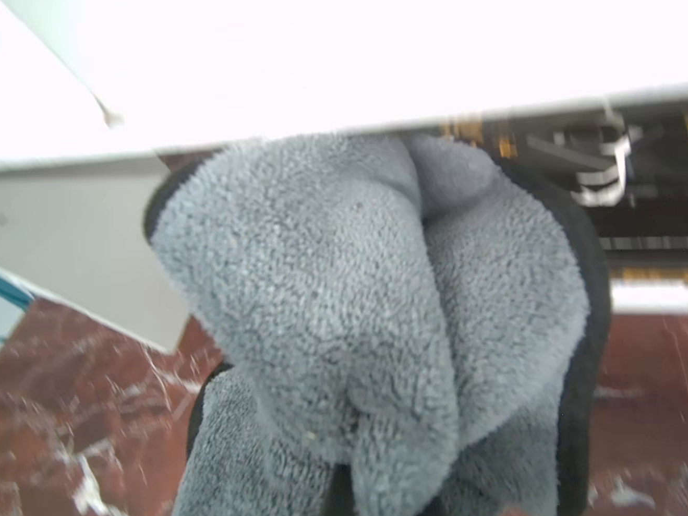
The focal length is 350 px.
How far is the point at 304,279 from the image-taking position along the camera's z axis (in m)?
0.068

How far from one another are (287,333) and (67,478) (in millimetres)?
413

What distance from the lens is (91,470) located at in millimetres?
353

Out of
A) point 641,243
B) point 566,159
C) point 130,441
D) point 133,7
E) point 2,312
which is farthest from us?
point 2,312

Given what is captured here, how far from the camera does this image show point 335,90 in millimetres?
92

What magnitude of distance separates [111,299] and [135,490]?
0.154m

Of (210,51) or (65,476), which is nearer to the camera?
(210,51)

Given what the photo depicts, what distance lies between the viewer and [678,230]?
0.476 ft

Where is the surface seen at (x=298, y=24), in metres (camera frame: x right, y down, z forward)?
(-0.011, -0.056, 0.091)

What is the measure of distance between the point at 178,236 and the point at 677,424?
325mm

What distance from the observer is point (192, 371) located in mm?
373

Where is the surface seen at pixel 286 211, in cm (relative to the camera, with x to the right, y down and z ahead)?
(-1.1, -0.9, 7.2)

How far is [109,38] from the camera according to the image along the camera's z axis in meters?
0.108

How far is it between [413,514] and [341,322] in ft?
0.116

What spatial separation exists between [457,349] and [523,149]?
0.164 metres

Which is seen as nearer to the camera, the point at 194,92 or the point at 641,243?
the point at 194,92

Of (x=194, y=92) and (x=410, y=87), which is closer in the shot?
(x=410, y=87)

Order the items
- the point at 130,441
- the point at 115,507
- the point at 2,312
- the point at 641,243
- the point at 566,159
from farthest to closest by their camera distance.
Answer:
the point at 2,312, the point at 130,441, the point at 115,507, the point at 566,159, the point at 641,243

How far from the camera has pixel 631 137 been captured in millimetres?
172

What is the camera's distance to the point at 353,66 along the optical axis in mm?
90

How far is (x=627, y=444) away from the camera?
0.226 meters

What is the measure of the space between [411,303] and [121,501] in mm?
377

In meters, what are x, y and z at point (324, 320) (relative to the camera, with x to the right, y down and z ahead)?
(-0.003, 0.011, 0.067)
